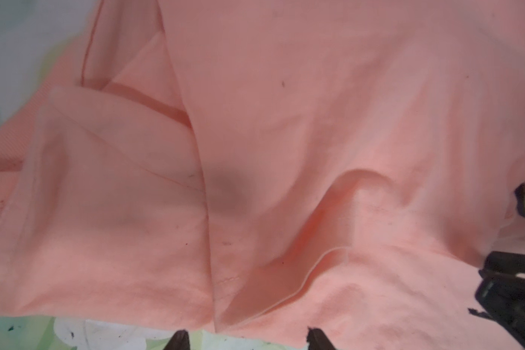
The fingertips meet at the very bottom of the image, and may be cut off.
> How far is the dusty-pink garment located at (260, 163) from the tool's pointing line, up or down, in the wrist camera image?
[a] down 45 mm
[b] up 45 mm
b
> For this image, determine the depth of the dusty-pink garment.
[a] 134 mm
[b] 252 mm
a
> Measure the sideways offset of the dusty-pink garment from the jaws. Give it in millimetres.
right 7 mm
